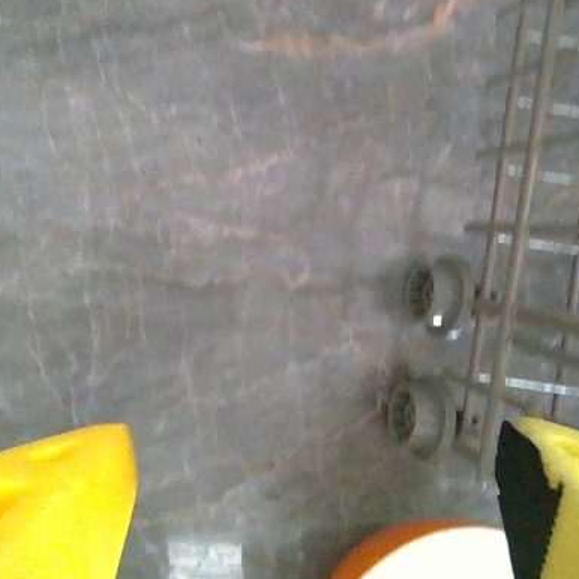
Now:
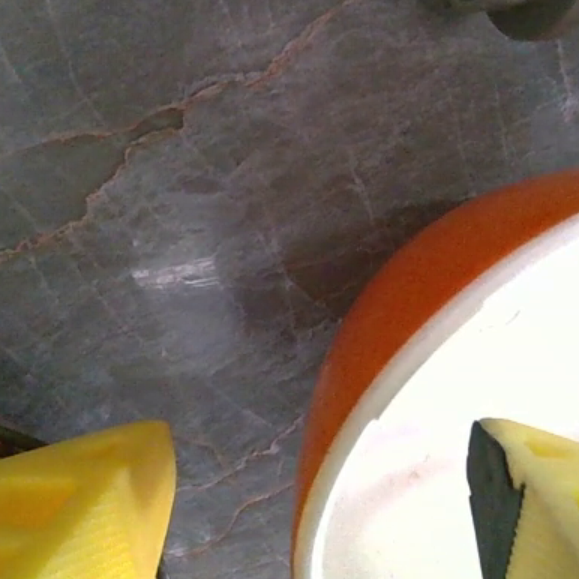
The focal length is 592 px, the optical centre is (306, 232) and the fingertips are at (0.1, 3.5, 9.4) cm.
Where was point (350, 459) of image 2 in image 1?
out of view
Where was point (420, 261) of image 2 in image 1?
[363, 550]
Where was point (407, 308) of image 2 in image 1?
[352, 574]
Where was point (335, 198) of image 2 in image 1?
[331, 513]
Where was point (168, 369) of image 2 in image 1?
out of view
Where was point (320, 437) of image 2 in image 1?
out of view
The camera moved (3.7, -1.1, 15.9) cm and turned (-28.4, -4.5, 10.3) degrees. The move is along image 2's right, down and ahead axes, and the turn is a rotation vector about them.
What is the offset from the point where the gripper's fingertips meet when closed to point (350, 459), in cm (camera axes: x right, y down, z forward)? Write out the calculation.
Match in image 1: out of view, so can't triangulate
Depth ≈ 8.0 cm
Right of the camera = (x - centre x) · depth / focal length = (350 - 306) · 8.0 / 592 = 0.6 cm
Down from the camera = (y - centre y) · depth / focal length = (459 - 232) · 8.0 / 592 = 3.1 cm
From the fingertips = (right, down, depth) - fingertips = (0.6, 3.1, 8.0) - (0.1, 3.5, 9.4) = (0.5, -0.4, -1.4) cm
Between the fingers? yes
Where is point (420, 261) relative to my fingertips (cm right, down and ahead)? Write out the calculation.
Match in image 1: (363, 550)
Lens distortion: too large to triangulate
Depth ≈ 9.2 cm
Right of the camera = (x - centre x) · depth / focal length = (420 - 306) · 9.2 / 592 = 1.8 cm
Down from the camera = (y - centre y) · depth / focal length = (261 - 232) · 9.2 / 592 = 0.5 cm
From the fingertips = (right, down, depth) - fingertips = (1.8, 0.5, 9.2) - (0.1, 3.5, 9.4) = (1.7, -3.0, -0.2) cm
Between the fingers? no
